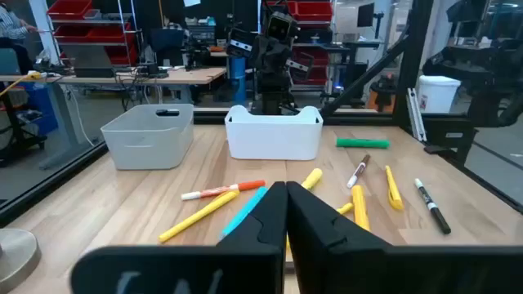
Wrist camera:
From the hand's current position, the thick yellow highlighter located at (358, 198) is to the right.
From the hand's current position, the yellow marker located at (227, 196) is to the left.
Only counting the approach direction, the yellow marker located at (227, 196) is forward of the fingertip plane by 0.262 meters.
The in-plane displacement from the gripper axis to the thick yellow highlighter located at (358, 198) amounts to 0.129 meters right and 0.146 meters down.
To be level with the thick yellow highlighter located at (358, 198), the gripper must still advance 0.247 meters.
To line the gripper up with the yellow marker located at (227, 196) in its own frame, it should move 0.066 meters left and 0.151 meters down.
